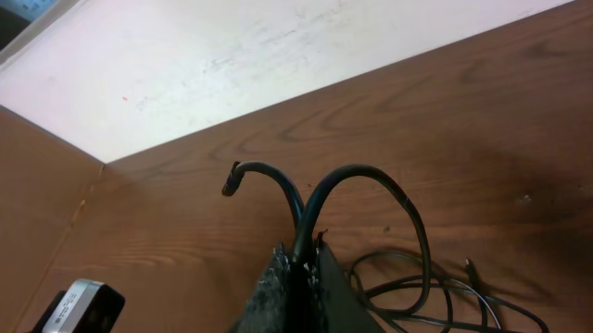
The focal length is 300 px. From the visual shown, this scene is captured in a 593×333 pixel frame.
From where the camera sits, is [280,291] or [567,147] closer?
[280,291]

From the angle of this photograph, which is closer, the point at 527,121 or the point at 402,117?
the point at 527,121

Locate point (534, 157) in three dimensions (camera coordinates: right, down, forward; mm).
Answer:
(288, -9, 356)

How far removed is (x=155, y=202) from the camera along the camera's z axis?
715mm

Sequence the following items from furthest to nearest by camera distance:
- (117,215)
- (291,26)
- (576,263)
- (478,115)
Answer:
(117,215)
(291,26)
(478,115)
(576,263)

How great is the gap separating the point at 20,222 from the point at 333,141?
832mm

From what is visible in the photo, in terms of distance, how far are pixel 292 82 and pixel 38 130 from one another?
0.757m

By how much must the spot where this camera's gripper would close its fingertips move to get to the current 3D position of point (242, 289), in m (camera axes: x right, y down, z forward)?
(-0.079, 0.157, 0.369)

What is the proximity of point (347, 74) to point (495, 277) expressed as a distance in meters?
0.422

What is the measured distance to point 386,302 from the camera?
0.353 m

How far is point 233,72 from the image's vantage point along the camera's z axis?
0.620 metres

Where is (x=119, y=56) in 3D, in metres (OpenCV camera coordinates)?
(-0.361, -0.226, 0.620)

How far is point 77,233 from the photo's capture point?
827mm

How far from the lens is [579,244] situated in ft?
0.967

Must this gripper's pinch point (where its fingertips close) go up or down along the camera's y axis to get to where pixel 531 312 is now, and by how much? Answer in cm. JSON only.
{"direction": "down", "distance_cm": 10.7}

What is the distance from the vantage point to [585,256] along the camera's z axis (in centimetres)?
28.8

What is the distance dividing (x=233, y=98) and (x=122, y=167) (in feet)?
1.534

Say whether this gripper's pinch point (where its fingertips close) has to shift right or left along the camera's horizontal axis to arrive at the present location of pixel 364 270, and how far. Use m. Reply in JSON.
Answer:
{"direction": "right", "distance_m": 0.092}

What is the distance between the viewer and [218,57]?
0.594m

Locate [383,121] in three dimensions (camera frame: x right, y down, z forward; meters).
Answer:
(0.149, -0.072, 0.500)

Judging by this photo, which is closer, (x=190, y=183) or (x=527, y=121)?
(x=527, y=121)

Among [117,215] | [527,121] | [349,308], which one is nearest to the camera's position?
[349,308]

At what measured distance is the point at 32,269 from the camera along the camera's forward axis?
77.4cm

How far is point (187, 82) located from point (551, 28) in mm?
650

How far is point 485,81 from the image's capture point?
1.456 feet

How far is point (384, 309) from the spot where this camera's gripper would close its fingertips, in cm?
30.8

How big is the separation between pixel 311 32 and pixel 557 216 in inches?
17.20
